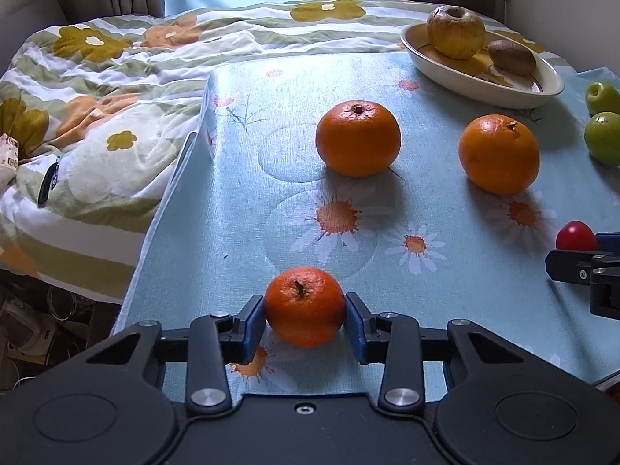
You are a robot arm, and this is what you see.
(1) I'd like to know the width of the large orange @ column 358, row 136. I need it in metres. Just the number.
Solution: 0.056
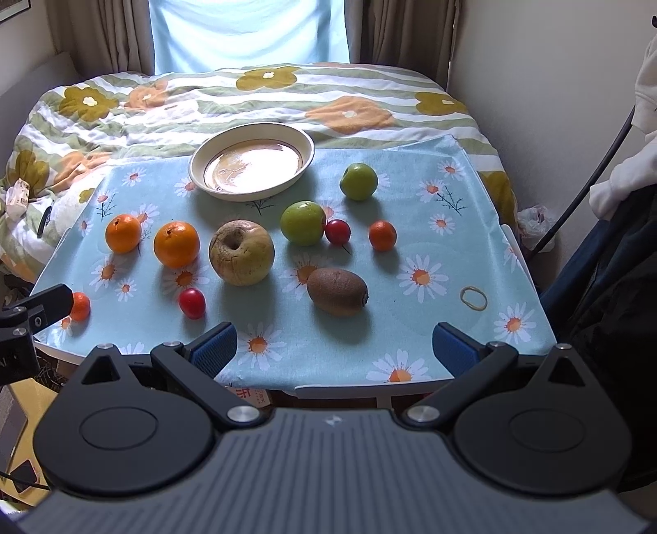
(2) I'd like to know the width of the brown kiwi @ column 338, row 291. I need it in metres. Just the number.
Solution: 0.061
